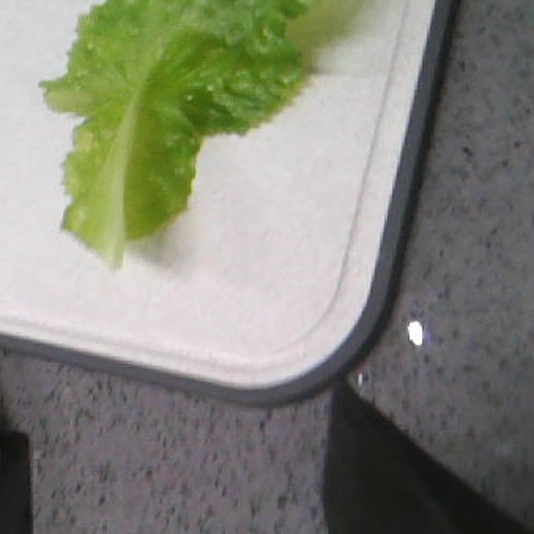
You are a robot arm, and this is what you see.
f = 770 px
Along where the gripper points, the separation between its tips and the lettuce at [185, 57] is 8.2 inches.
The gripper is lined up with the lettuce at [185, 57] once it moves 0.2 inches right and 1.4 inches up.
